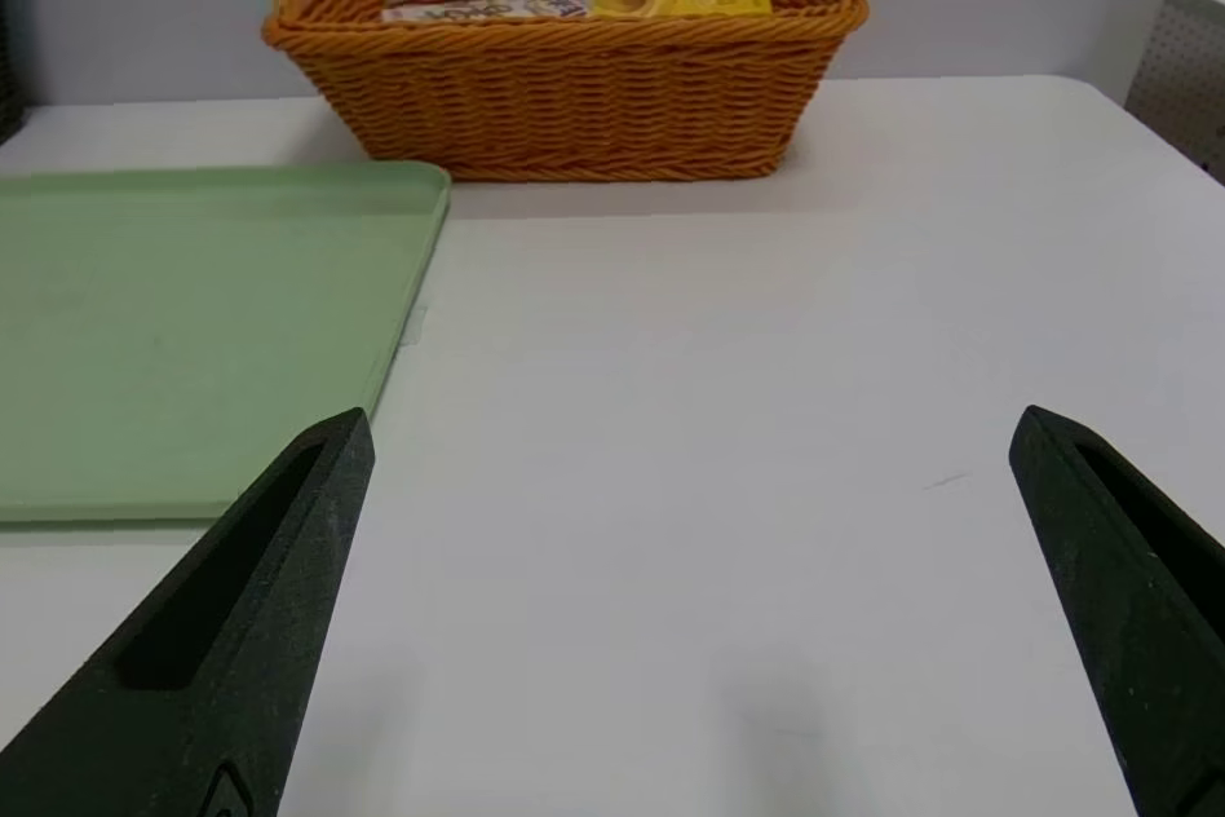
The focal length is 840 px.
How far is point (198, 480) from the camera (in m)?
0.278
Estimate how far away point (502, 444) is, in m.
0.289
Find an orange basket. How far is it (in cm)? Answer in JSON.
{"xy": [571, 104], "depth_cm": 41.6}
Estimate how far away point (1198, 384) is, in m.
0.303
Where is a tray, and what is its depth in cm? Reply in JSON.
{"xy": [82, 338], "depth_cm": 34.5}
